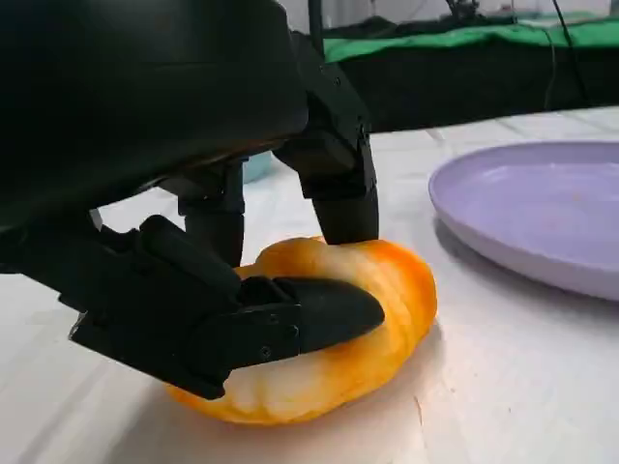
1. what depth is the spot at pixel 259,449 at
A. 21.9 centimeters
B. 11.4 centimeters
B
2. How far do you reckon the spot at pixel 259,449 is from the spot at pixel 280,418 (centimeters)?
1.3 centimeters.
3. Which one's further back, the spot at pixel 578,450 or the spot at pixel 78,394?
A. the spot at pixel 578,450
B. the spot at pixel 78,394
B
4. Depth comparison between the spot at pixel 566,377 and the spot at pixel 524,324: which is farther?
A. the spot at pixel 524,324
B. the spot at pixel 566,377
A
